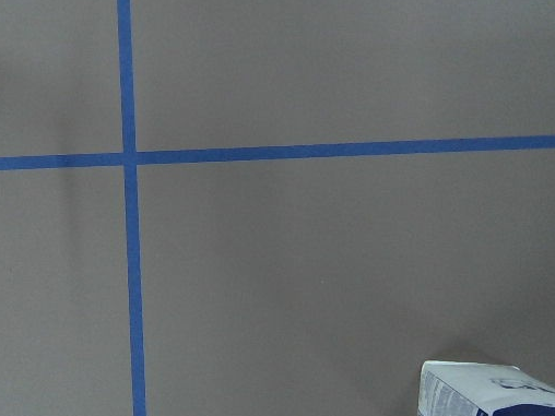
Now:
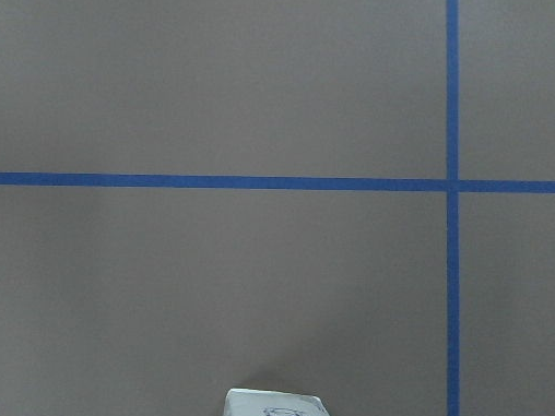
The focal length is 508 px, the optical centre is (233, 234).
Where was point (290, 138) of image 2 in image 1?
[472, 95]
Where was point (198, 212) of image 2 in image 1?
[379, 180]
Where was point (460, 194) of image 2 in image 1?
out of view
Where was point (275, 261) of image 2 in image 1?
[464, 227]
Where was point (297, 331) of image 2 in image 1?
[490, 299]
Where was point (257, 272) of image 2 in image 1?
[445, 239]
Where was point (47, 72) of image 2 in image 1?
[215, 44]
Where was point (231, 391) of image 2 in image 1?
[426, 364]
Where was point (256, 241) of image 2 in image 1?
[442, 207]
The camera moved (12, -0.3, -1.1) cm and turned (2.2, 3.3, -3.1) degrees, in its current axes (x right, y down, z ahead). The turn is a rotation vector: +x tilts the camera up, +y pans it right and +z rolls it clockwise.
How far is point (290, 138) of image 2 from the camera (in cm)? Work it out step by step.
Same point in image 1: (472, 95)
Lens distortion: small
Without the rotation = (472, 95) rotated by (-2.2, -3.3, 3.1) degrees = (442, 131)
Shift in x = 442 - 290 = 152 px
Pixels from centre = 442 - 233 = 209 px
Depth = (focal length · move right - pixels from centre · move ahead) / shift = (508 · 12 - 209 · (-1.1)) / 152 = (6096 - (-229.9)) / 152 = 6325.9 / 152 = 41.6 cm
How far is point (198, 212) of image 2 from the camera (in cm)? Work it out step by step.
Same point in image 1: (379, 180)
Lens distortion: small
Without the rotation = (379, 180) rotated by (-2.2, -3.3, 3.1) degrees = (350, 207)
Shift in x = 350 - 198 = 152 px
Pixels from centre = 350 - 233 = 117 px
Depth = (focal length · move right - pixels from centre · move ahead) / shift = (508 · 12 - 117 · (-1.1)) / 152 = (6096 - (-128.7)) / 152 = 6224.7 / 152 = 41.0 cm
